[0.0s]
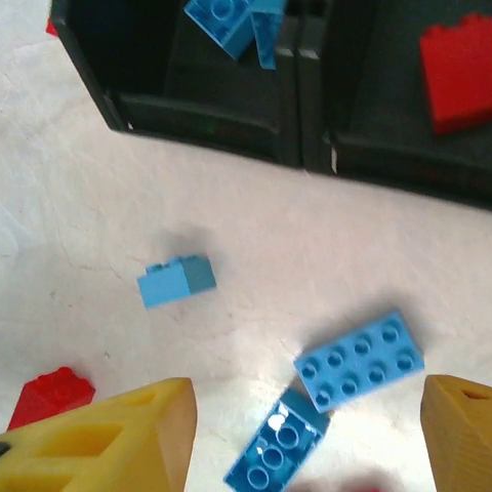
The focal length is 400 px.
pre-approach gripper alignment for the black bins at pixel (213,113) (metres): left: 0.05 / up: 0.04
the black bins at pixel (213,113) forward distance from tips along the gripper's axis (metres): 0.14
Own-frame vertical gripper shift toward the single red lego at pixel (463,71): up
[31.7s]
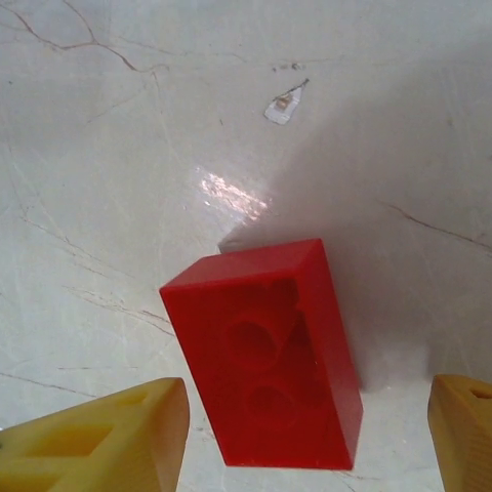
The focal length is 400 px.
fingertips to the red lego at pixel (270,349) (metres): 0.02
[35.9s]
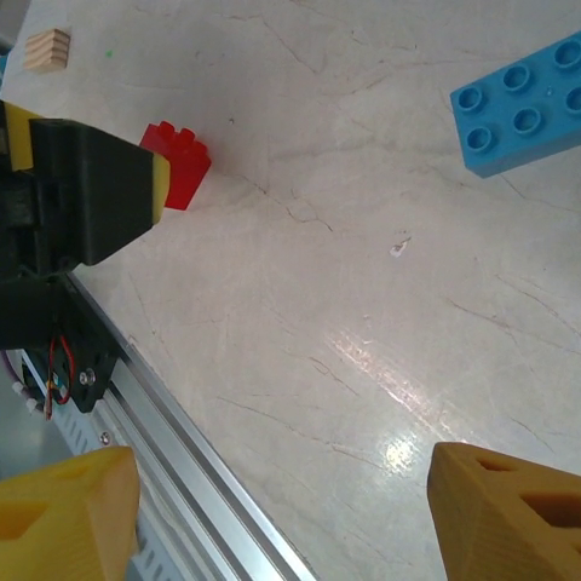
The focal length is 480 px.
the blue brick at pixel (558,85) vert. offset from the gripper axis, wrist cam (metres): up: 0.06
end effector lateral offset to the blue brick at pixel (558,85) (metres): right: 0.09
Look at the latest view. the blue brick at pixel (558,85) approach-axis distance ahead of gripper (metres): 0.10
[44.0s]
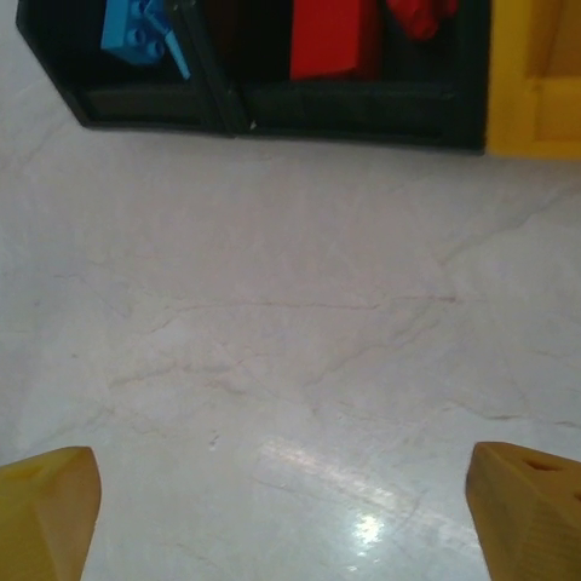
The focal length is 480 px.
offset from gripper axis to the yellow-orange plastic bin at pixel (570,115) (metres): right: 0.09 / up: 0.06
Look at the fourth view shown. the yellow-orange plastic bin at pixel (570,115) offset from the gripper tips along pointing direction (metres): 0.09
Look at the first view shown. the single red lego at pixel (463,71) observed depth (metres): 0.18
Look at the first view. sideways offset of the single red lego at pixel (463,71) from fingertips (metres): right: 0.07
